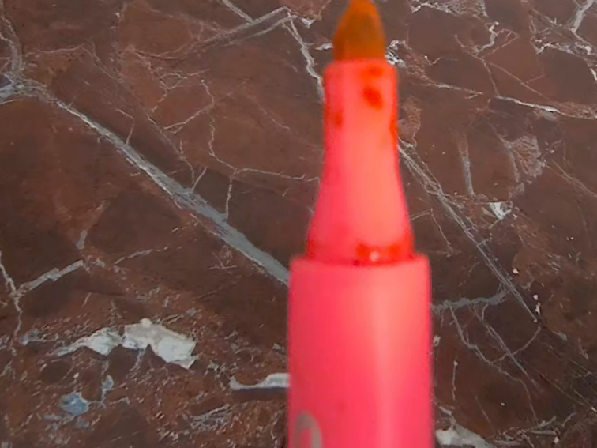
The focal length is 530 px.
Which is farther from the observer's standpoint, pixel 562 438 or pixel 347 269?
pixel 562 438

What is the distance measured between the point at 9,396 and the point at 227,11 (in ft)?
0.686

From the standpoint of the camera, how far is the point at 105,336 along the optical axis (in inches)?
9.84

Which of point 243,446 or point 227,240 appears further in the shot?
point 227,240

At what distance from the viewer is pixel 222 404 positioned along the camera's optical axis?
24.5cm

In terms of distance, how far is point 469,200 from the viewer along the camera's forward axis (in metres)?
0.290

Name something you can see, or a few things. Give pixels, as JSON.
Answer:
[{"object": "red-pink pen", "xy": [358, 363]}]

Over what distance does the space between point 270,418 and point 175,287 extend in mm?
68

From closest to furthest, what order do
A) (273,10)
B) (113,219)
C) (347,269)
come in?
(347,269) < (113,219) < (273,10)

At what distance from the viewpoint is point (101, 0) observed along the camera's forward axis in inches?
12.13

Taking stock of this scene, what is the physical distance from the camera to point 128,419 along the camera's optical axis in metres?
0.241

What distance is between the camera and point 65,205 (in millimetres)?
267

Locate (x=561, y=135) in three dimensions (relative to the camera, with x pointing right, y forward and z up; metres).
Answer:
(0.166, 0.312, 0.052)

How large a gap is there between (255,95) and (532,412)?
20.7cm

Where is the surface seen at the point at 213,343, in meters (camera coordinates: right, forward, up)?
(-0.035, 0.253, -0.047)

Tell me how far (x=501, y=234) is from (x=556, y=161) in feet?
0.209

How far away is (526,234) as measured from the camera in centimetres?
28.7

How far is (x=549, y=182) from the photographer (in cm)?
30.0
